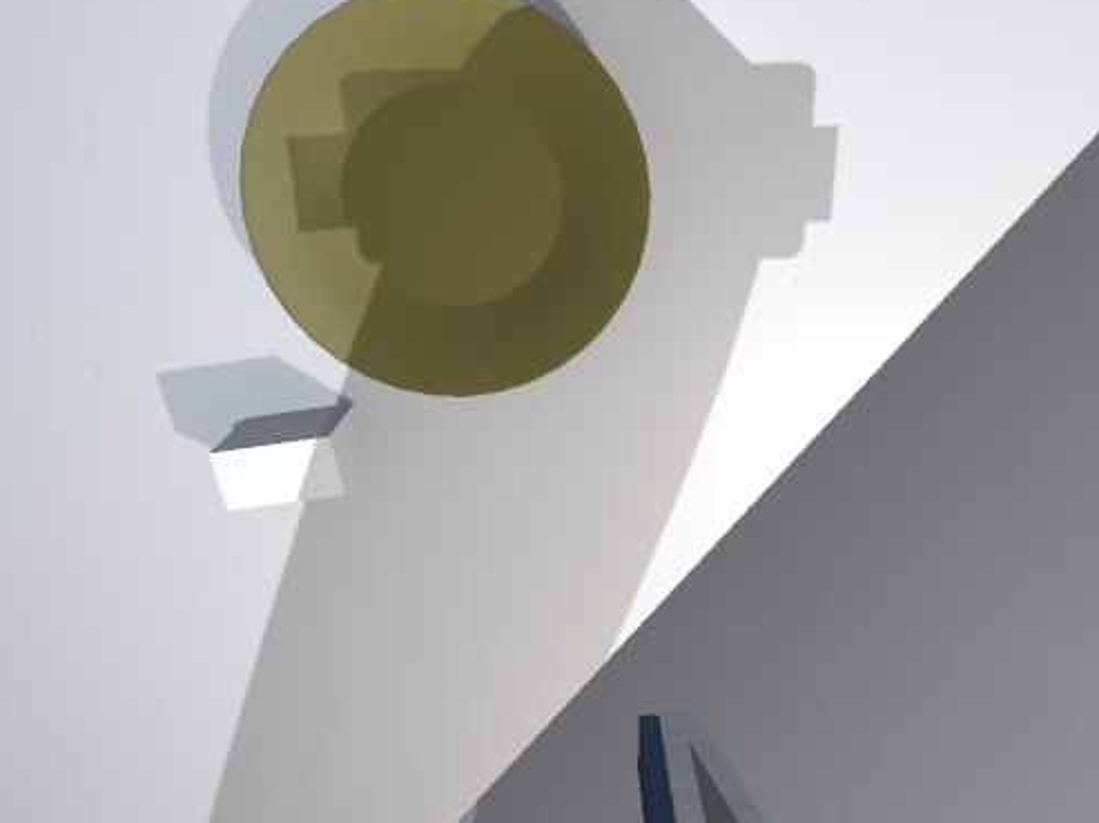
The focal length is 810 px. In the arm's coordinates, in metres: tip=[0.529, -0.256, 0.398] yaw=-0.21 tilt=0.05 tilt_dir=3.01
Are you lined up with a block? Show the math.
Block: pixel (290, 456)
Going straight down, the gripper lands at: (541, 218)
Gap right in the image ≈ -0.119 m
Gap up in the image ≈ -0.104 m
Image right, in the arm's axes = (cos(yaw), sin(yaw)) = (cos(-0.21), sin(-0.21)) = (0.978, -0.208)
Image up, in the arm's axes = (-sin(yaw), cos(yaw)) = (0.208, 0.978)
Move = gap right × image right + gap up × image up = -0.119 × (0.978, -0.208) + (-0.104) × (0.208, 0.978) = (-0.138, -0.077) m
Target = tip + move = (0.529, -0.256) + (-0.138, -0.077) = (0.391, -0.333) m
Distance to move = √((-0.138)² + (-0.077)²) = 0.158 m
Lined up (within 0.02 m)? 0.158 ≥ 0.02, so no
